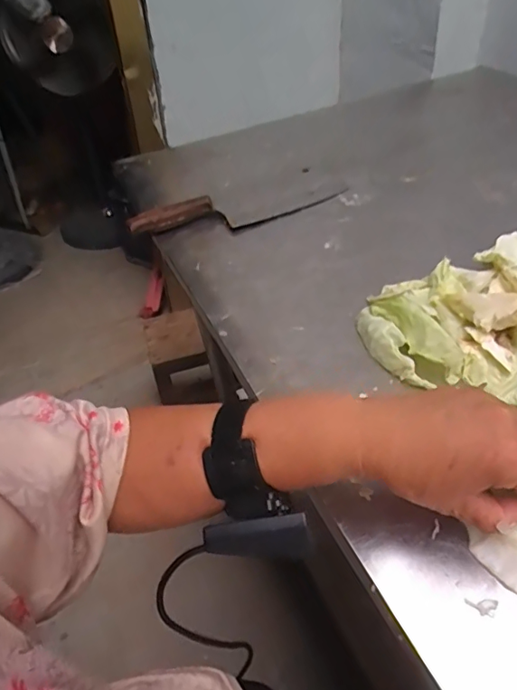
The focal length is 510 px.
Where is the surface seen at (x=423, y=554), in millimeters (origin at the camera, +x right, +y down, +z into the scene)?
(107, 136, 329)

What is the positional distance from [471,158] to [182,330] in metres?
0.818

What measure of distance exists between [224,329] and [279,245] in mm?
165

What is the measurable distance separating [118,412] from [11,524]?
10.2cm

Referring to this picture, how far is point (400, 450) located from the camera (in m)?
0.298

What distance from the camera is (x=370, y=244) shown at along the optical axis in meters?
0.610

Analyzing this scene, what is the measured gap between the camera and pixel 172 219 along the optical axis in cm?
68.4

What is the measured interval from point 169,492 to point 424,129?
0.812m

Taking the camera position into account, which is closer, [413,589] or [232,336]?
[413,589]

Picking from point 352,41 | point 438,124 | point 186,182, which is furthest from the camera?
point 352,41

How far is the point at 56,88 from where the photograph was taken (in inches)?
86.27

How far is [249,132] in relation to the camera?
36.01 inches

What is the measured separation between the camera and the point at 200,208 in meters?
0.697

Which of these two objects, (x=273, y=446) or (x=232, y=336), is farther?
(x=232, y=336)

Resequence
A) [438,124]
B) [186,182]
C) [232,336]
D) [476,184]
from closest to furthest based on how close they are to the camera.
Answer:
[232,336]
[476,184]
[186,182]
[438,124]

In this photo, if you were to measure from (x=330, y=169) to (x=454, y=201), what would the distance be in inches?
8.17

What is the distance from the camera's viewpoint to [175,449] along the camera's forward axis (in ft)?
1.070

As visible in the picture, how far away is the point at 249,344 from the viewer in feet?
1.640

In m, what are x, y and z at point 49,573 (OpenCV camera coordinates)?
(-0.124, 0.136, 0.302)

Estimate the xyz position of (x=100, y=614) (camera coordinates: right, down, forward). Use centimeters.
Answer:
(-33.5, 57.1, 107.7)

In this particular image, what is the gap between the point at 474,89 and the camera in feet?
3.445

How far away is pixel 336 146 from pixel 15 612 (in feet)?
2.630

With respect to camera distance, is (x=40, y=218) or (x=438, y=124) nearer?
(x=438, y=124)
